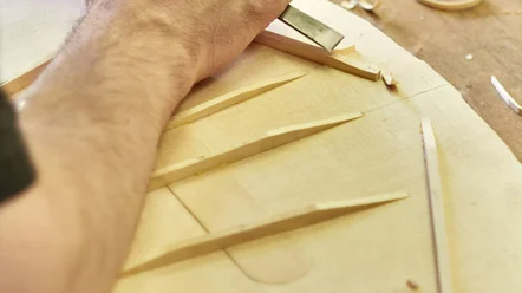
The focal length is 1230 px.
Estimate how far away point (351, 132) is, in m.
0.60
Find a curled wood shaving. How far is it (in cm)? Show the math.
Position in the image: (450, 4)
Opposite edges: (416, 0), (481, 2)
Size in the image = sqrt((481 - 416)**2 + (2 - 0)**2) = 65 px
Actual size ~ 3.8 cm
Distance = focal length * actual size / size in the image = 1230 * 3.8 / 65 = 71.9 cm
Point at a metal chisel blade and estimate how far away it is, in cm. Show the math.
Position in the image: (312, 28)
Opposite edges: (284, 12), (338, 43)
Size in the image = sqrt((338 - 284)**2 + (43 - 12)**2) = 62 px
Actual size ~ 3.2 cm
Distance = focal length * actual size / size in the image = 1230 * 3.2 / 62 = 63.5 cm
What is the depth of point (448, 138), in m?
0.61
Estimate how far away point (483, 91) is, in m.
0.67
